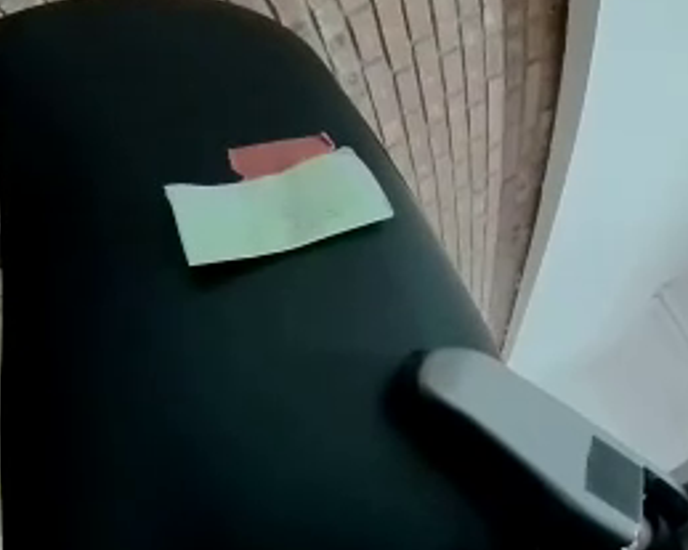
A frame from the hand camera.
Can you tell how far the point at x=452, y=245 is from the camera? (in centimeters) Return JSON. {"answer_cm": 150}
Which one is deeper in the image, the point at x=684, y=519 or the point at x=636, y=235? Return JSON. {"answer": "point at x=636, y=235"}
which of the point at x=426, y=179 and the point at x=633, y=245 does the camera see from farther away
Return JSON. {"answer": "point at x=633, y=245"}
From the camera, how far is the point at x=572, y=261? (in centimeters) Return JSON. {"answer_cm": 164}
